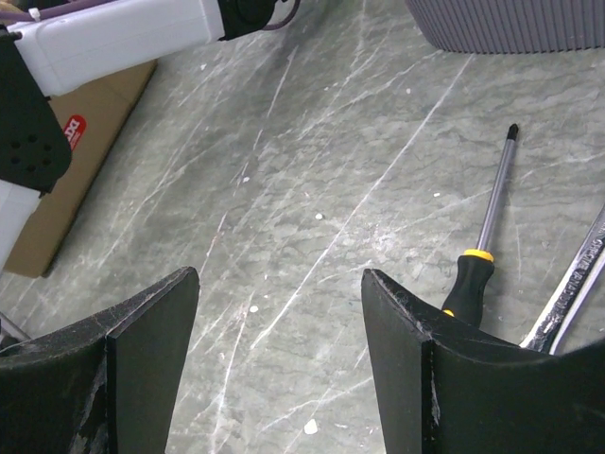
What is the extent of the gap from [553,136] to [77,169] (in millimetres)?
603

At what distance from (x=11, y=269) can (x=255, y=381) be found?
0.442 m

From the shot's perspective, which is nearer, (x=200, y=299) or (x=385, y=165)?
(x=385, y=165)

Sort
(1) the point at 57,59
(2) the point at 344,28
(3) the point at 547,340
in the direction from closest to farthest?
(3) the point at 547,340 → (1) the point at 57,59 → (2) the point at 344,28

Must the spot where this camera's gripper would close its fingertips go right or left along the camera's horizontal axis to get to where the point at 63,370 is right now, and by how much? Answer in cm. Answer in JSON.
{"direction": "left", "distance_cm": 3.0}

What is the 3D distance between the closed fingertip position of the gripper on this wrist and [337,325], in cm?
15.9

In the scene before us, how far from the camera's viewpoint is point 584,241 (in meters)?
0.228

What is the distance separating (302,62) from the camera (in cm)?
45.4

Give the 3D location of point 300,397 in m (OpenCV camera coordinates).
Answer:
(-0.002, 0.120, 0.289)

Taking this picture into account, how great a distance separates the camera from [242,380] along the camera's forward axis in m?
0.322

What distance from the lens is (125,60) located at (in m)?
0.370

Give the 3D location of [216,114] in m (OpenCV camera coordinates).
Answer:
(-0.107, -0.140, 0.509)

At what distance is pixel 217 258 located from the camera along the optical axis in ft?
1.303

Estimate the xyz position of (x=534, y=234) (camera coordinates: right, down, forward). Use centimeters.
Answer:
(13.9, 0.4, 24.7)

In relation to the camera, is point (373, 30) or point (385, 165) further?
point (373, 30)

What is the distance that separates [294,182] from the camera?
382 millimetres

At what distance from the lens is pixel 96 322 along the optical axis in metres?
0.092

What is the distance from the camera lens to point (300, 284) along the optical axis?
1.081 ft

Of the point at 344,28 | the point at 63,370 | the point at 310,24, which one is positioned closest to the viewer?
the point at 63,370

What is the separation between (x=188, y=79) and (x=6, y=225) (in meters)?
0.328

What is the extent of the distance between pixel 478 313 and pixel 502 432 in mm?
192

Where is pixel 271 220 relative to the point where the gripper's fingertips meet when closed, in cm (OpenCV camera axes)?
(-2.0, -2.4, 22.8)

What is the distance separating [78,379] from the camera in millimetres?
69

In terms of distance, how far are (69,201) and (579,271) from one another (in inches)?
24.75

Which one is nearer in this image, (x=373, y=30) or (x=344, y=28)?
(x=373, y=30)

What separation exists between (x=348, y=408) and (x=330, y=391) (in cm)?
1.7

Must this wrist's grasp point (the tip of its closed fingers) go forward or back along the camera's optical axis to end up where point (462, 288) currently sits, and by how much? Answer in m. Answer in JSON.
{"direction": "forward", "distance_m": 0.090}
